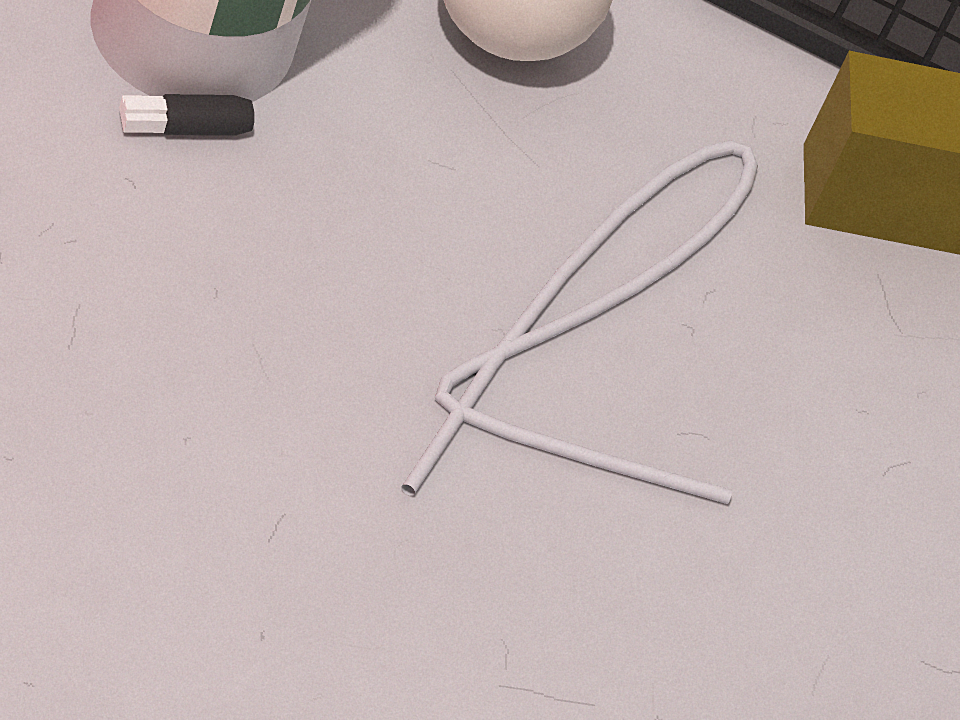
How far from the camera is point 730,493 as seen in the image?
129.2cm

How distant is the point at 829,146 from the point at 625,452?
0.154 metres

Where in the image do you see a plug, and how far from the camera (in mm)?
[187, 114], 1327 mm

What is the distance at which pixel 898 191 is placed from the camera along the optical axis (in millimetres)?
1369

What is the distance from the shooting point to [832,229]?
138.7 centimetres

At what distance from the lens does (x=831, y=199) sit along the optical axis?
4.507ft

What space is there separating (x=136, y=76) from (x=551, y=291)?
168 millimetres

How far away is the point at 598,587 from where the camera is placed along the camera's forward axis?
49.62 inches

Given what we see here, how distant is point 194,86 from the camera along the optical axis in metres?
1.335

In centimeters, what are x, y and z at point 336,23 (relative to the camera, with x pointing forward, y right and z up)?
(138.8, -5.3, 12.5)

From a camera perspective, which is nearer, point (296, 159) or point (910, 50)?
point (296, 159)

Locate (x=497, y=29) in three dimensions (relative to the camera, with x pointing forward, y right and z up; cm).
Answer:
(136.1, 0.6, 12.1)

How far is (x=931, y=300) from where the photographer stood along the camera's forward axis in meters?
1.378

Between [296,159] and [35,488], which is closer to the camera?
[35,488]

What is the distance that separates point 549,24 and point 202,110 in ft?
0.433

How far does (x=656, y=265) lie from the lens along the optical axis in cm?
134.8

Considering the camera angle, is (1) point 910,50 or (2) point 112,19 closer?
(2) point 112,19

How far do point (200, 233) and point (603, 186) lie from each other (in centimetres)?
15.7
